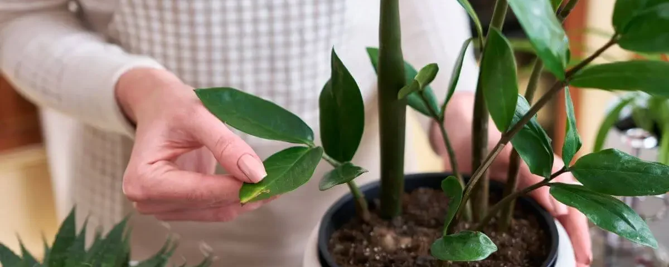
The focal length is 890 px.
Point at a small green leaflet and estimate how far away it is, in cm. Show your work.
Pixel: (283, 173)
Opposite edges: (240, 201), (321, 148)
Apparent size = √((321 − 240)² + (201 − 148)²) = 97 px
Physical size ≈ 6.2 cm
Distance from the camera = focal length × physical size ÷ apparent size = 890 × 6.2 ÷ 97 = 56.9 cm
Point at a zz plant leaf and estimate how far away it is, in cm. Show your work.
Pixel: (255, 115)
Opposite edges: (195, 91), (313, 138)
Apparent size = √((313 − 195)² + (138 − 91)²) = 127 px
Physical size ≈ 8.2 cm
Distance from the camera = focal length × physical size ÷ apparent size = 890 × 8.2 ÷ 127 = 57.5 cm
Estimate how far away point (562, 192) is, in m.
0.536
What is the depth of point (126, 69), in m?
0.727
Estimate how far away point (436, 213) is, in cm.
66.7
